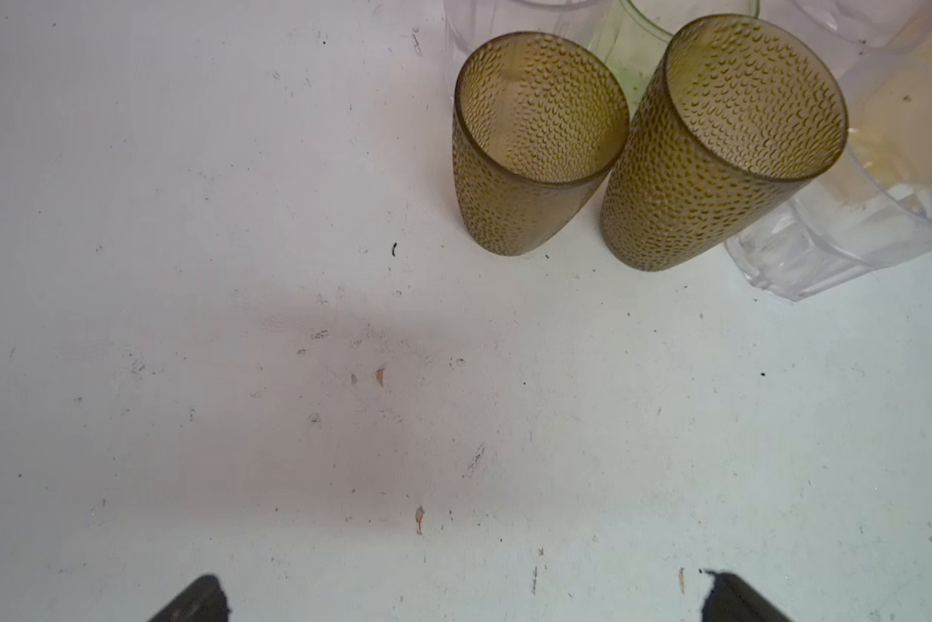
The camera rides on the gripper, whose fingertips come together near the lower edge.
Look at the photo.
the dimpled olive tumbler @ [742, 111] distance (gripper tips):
24.0 cm.
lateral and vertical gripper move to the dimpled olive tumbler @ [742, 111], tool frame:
Right by 13.4 cm and up by 6.8 cm.
